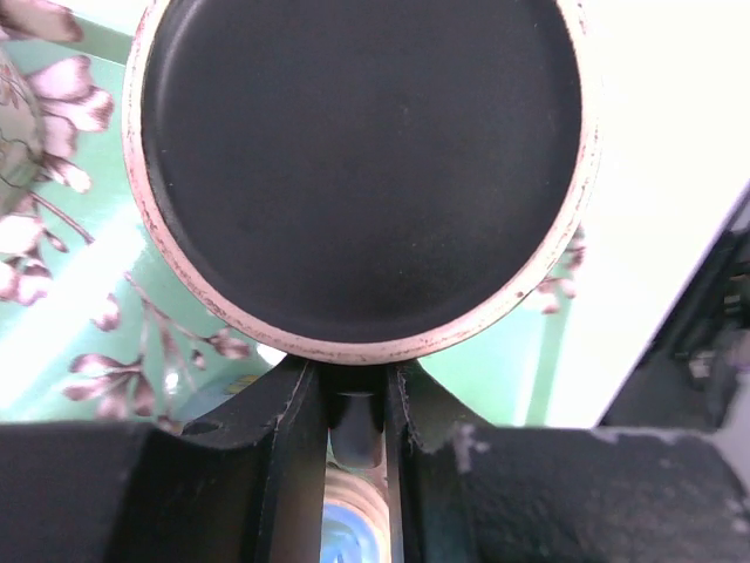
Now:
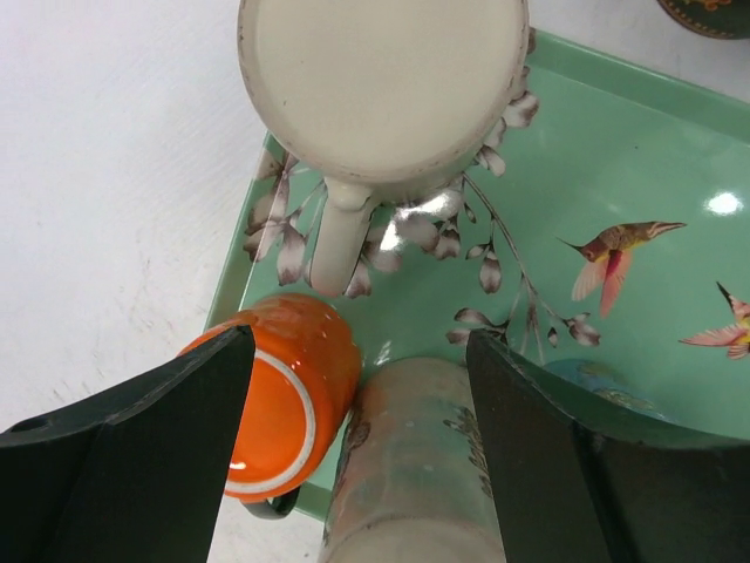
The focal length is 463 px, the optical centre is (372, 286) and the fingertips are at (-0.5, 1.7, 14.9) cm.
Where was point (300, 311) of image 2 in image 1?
out of view
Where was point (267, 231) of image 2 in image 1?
out of view
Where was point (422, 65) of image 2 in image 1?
out of view
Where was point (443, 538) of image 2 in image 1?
out of view
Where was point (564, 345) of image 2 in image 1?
[213, 365]
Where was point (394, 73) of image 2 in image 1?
out of view
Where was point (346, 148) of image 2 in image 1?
out of view
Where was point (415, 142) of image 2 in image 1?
out of view
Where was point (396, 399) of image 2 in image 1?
out of view
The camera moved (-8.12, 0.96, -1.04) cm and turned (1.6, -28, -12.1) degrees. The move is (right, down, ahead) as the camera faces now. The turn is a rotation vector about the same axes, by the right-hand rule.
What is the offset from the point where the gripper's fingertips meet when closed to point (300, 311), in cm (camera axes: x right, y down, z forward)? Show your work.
Match in image 1: out of view, so can't triangulate
Depth by eye ~ 24.8 cm
Right of the camera = (x - centre x) * depth / focal length = (300 - 372) * 24.8 / 463 = -3.9 cm
Down from the camera = (y - centre y) * depth / focal length = (311 - 286) * 24.8 / 463 = 1.3 cm
From the fingertips = (right, down, depth) - fingertips = (-3.9, 1.3, 24.8) - (-0.5, 1.7, 14.9) = (-3.4, -0.4, 9.9) cm
Between the fingers? no
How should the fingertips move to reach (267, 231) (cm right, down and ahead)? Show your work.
Match in image 1: out of view, so can't triangulate
Depth by eye ~ 28.0 cm
Right of the camera = (x - centre x) * depth / focal length = (267 - 372) * 28.0 / 463 = -6.3 cm
Down from the camera = (y - centre y) * depth / focal length = (231 - 286) * 28.0 / 463 = -3.3 cm
From the fingertips = (right, down, depth) - fingertips = (-6.3, -3.3, 28.0) - (-0.5, 1.7, 14.9) = (-5.8, -5.0, 13.1) cm
Between the fingers? no
